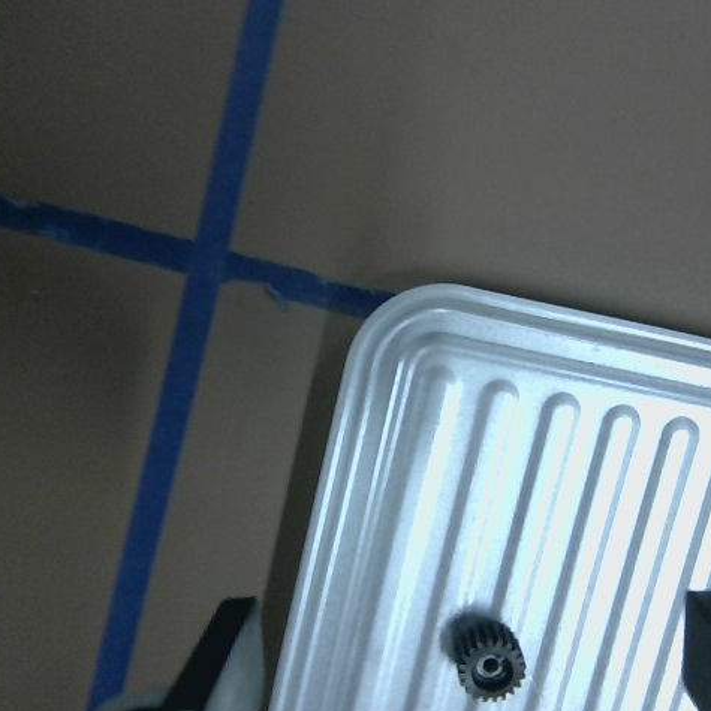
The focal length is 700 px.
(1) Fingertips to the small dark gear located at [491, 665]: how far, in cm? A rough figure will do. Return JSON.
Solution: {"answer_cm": 8}
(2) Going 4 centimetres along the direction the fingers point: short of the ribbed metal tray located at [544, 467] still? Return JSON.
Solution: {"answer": true}
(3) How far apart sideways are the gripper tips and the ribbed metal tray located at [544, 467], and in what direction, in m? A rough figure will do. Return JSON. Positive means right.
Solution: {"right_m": 0.03}
